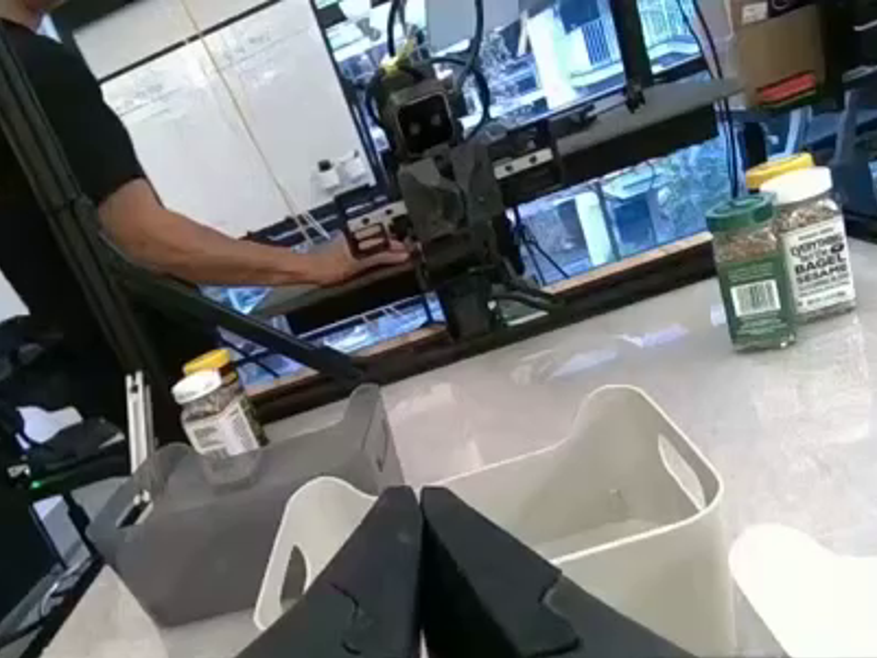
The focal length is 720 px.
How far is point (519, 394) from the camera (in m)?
0.627
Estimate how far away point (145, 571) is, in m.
0.457
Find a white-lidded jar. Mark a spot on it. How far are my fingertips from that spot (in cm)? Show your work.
Where the fingertips would meet: pixel (425, 519), depth ≈ 10.9 cm
White-lidded jar: pixel (812, 232), depth ≈ 51.6 cm
Ahead = object depth - fingertip depth = 51.6 - 10.9 = 40.7 cm
Right of the fingertips ≈ 32.2 cm
Down from the fingertips ≈ -13.9 cm
Total distance = √(ahead² + right² + down²) = √(40.7² + 32.2² + (-13.9)²) = 53.7 cm
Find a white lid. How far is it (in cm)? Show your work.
Location: (803, 184)
Opposite edges: (767, 194), (833, 177)
Apparent size = √((833 - 767)² + (194 - 177)²) = 68 px
Actual size ≈ 4.7 cm
Depth = focal length · actual size / apparent size = 720 · 4.7 / 68 = 49.8 cm
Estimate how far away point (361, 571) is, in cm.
7.6
